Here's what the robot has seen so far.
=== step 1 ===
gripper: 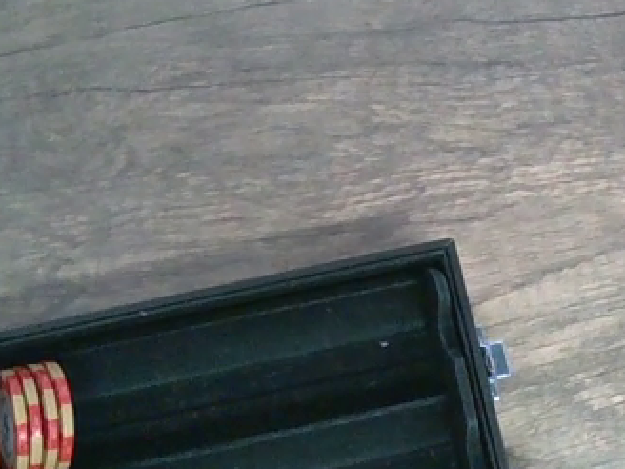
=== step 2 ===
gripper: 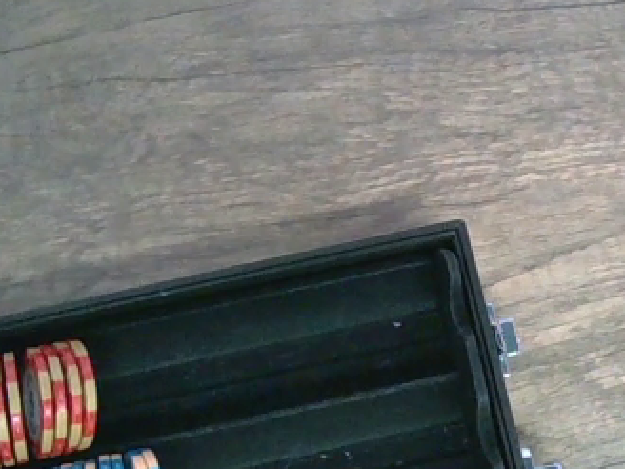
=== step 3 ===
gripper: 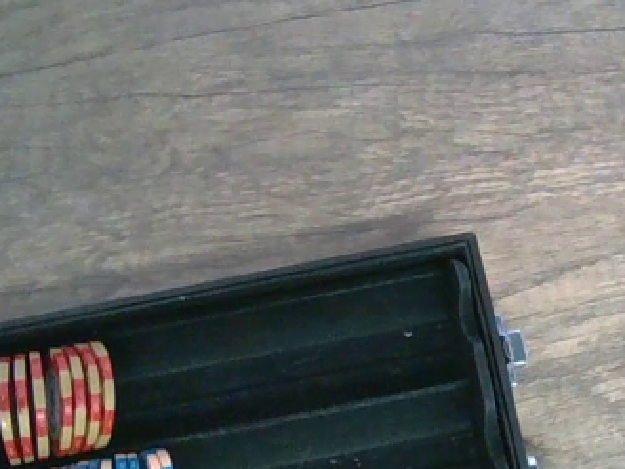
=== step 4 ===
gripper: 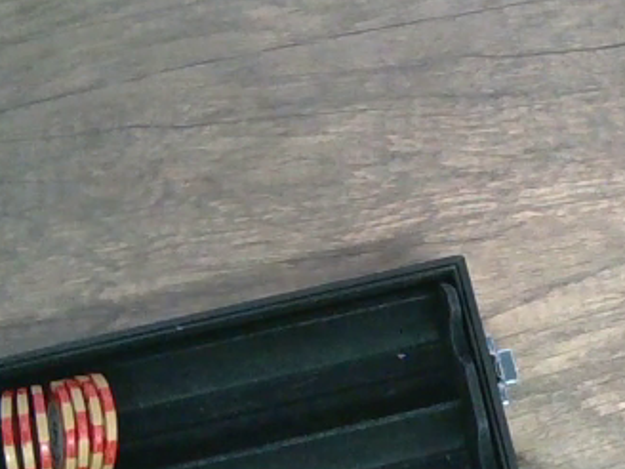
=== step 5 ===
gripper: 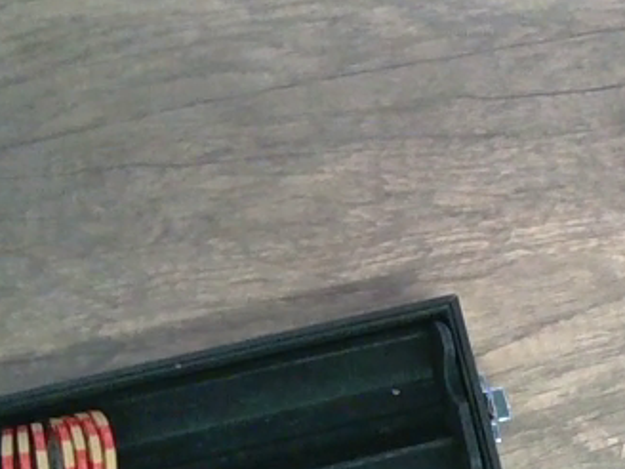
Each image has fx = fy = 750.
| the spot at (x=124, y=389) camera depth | 308mm. |
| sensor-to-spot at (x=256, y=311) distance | 338mm. |
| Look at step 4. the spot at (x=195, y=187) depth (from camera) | 351mm. |
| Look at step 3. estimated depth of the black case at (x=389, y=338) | 293mm. |
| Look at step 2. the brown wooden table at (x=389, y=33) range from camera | 334mm. |
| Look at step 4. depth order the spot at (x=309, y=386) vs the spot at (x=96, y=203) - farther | The spot at (x=96, y=203). |
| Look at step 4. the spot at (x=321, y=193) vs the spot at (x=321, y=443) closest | The spot at (x=321, y=443). |
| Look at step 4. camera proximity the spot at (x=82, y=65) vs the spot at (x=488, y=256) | The spot at (x=488, y=256). |
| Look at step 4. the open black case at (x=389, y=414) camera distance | 293mm. |
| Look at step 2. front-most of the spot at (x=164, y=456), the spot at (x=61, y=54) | The spot at (x=164, y=456). |
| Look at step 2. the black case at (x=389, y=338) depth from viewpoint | 286mm. |
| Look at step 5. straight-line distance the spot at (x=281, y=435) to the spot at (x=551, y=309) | 127mm. |
